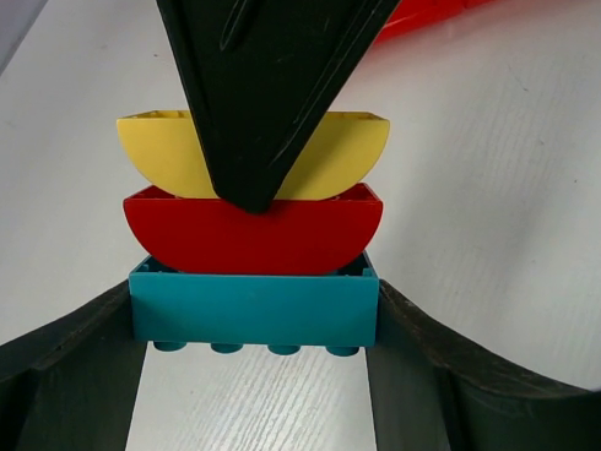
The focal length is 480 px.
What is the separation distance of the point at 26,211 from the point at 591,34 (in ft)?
1.315

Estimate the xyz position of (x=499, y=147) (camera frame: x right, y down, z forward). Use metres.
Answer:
(0.115, -0.045, 0.286)

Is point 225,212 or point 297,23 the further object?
point 225,212

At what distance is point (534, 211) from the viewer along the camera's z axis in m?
0.270

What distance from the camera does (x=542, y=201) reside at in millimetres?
271

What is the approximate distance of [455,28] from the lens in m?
0.317

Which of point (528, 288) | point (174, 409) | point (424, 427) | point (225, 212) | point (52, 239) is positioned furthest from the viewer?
point (52, 239)

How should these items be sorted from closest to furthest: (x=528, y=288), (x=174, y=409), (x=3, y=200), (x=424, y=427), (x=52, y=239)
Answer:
(x=424, y=427) < (x=528, y=288) < (x=174, y=409) < (x=52, y=239) < (x=3, y=200)

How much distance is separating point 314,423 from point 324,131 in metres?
0.199

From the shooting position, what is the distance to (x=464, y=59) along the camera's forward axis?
309 millimetres

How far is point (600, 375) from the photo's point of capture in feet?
0.783

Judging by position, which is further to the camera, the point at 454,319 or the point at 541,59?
the point at 541,59

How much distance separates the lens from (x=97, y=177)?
0.348 metres

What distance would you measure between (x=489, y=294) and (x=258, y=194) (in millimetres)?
195

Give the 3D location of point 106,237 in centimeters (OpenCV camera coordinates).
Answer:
(-13.7, 0.8, 33.0)

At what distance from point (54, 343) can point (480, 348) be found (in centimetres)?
8.2

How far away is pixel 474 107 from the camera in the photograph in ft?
0.975

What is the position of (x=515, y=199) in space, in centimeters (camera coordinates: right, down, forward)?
(12.0, -1.5, 27.5)

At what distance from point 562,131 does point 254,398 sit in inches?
9.14

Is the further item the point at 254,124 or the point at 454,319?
the point at 454,319

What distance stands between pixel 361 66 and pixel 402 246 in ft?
0.419

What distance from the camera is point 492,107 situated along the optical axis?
29.5 cm

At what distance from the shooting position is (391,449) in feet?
0.353
